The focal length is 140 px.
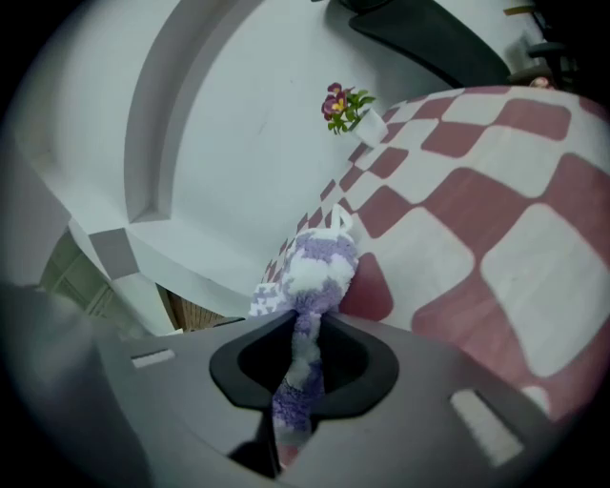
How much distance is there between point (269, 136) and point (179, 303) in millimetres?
1843

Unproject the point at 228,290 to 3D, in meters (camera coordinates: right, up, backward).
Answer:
(-0.369, -0.232, -0.604)

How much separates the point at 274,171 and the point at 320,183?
0.169 meters

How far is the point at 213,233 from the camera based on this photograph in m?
0.639

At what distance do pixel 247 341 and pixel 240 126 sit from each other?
570 mm

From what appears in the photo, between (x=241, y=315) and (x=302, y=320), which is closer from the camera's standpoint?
(x=302, y=320)

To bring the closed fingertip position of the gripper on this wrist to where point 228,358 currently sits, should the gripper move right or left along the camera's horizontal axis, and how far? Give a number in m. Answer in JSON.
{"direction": "left", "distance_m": 0.027}

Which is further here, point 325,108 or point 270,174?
point 270,174

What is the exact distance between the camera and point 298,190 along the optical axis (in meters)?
0.514

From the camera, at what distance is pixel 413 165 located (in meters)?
0.158

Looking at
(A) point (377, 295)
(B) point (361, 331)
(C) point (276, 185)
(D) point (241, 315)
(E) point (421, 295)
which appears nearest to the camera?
(B) point (361, 331)

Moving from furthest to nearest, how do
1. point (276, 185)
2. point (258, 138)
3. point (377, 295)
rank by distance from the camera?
point (276, 185) → point (258, 138) → point (377, 295)

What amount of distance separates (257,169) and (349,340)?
54.6cm

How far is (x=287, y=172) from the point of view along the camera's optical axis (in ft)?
1.564

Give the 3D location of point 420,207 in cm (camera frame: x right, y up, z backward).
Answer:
(12.0, 3.5, -12.8)

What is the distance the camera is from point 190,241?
595mm

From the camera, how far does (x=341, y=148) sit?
1.391ft

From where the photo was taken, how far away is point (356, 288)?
0.525 ft

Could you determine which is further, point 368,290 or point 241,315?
point 241,315

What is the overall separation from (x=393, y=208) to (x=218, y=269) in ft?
2.340

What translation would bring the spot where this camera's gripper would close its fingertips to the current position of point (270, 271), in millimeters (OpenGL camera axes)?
(-150, -76, -482)

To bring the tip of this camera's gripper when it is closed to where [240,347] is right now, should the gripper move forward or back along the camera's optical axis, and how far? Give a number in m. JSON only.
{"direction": "back", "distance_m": 0.051}

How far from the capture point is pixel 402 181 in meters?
0.167

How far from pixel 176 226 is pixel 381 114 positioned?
978 millimetres

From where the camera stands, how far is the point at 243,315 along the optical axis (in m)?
0.780

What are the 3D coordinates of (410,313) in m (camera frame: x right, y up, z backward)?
(0.082, -0.058, -0.094)

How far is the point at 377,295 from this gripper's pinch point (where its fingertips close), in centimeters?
8.1
